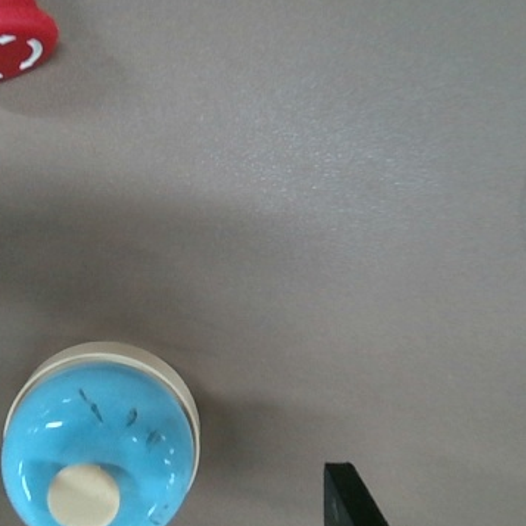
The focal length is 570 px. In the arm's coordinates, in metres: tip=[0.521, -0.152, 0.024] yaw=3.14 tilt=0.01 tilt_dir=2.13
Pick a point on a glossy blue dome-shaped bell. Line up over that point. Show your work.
Glossy blue dome-shaped bell: at (99, 457)
Where the gripper would land: (155, 475)
Offset right in the image ≈ -0.015 m
Offset up in the image ≈ 0.008 m
Image right, in the arm's axes = (cos(yaw), sin(yaw)) = (cos(3.14), sin(3.14)) = (-1.000, 0.002)
Image up, in the arm's axes = (-sin(yaw), cos(yaw)) = (-0.002, -1.000)
Move = offset right × image right + offset up × image up = -0.015 × (-1.000, 0.002) + 0.008 × (-0.002, -1.000) = (0.015, -0.008) m
New position = tip + move = (0.521, -0.152) + (0.015, -0.008) = (0.536, -0.160) m
Length of the move = √(0.015² + (-0.008)²) = 0.017 m
Lined up before moving (within 0.02 m)? 0.017 < 0.02, so yes
